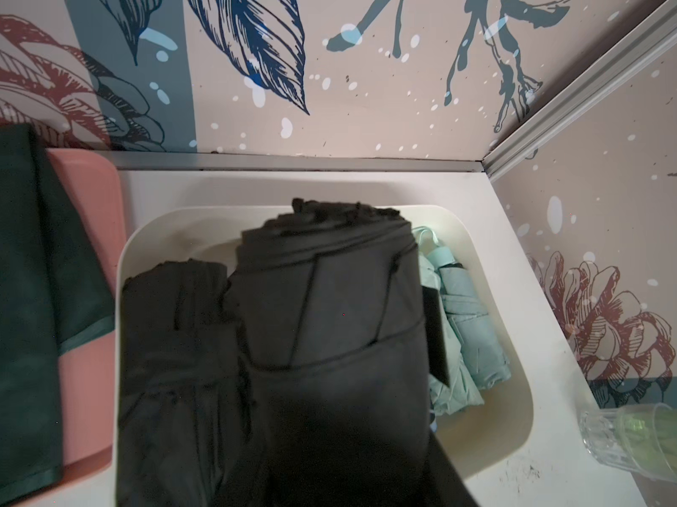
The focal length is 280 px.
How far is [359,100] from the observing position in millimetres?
399

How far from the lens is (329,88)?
1.208 feet

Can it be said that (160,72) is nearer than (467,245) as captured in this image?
Yes

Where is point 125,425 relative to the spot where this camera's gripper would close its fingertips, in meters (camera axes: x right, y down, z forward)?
(-0.119, 0.040, 0.065)

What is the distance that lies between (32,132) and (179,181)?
11.9cm

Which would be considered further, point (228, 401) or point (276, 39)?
point (276, 39)

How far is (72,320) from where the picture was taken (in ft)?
0.768

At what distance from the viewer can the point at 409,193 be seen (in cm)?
46.2

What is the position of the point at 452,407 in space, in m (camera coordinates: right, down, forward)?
(0.115, 0.145, 0.286)

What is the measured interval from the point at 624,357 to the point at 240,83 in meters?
0.694

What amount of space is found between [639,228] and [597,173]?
0.102 meters

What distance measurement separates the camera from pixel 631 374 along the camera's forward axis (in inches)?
18.15

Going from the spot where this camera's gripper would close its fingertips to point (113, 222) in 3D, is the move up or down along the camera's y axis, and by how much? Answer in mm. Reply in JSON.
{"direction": "up", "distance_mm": 77}

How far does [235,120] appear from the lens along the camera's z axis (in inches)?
14.09

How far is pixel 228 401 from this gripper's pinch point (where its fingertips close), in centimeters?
11.6

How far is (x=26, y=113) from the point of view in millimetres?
277

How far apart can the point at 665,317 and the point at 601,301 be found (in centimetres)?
7.7

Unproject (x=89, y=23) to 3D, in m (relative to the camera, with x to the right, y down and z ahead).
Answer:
(-0.210, -0.183, 0.240)

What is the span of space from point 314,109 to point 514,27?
0.288m

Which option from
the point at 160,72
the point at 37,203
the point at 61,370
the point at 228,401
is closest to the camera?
the point at 228,401

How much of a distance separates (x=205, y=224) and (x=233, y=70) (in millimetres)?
172

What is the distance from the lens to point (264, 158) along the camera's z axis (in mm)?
404

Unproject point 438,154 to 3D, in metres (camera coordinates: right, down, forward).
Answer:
(0.198, -0.184, 0.557)

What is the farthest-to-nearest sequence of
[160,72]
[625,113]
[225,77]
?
[625,113]
[225,77]
[160,72]

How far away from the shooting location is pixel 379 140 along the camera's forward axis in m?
0.470

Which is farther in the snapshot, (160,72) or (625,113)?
(625,113)

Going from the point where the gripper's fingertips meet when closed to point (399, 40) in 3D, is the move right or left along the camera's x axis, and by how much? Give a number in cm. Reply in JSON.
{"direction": "right", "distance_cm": 7.3}
